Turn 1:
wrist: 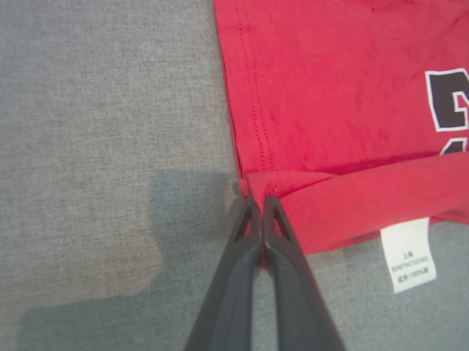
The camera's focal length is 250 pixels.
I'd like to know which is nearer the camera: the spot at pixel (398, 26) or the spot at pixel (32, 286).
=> Should be the spot at pixel (32, 286).
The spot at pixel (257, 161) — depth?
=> Around 13.1 centimetres.
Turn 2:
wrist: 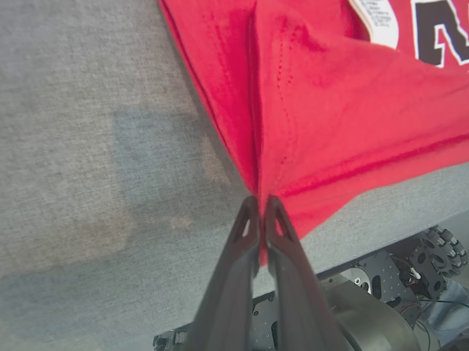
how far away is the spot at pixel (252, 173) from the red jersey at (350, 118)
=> I get 6.3 centimetres.
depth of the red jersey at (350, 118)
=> The camera is 13.0 centimetres from the red jersey at (350, 118).
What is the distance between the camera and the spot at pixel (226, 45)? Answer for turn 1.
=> Depth: 13.5 centimetres.
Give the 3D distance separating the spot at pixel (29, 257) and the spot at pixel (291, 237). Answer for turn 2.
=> Just about 10.9 centimetres.
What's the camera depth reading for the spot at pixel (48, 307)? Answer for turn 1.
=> It's about 11.7 centimetres away.
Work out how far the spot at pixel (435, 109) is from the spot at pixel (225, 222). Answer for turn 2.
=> It comes to 14.9 centimetres.
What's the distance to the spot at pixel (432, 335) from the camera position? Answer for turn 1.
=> 14.6 centimetres from the camera.
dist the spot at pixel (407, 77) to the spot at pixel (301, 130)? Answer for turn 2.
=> The distance is about 8.2 centimetres.
